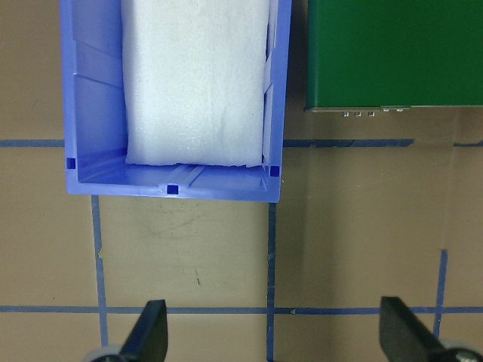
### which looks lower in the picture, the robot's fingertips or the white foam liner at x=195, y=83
the robot's fingertips

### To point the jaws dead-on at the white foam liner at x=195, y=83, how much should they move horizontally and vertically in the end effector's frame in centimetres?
7.1 centimeters to the left and 14.5 centimeters up

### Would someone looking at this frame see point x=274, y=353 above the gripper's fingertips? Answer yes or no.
no

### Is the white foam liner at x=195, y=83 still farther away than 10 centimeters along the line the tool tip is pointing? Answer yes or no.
yes

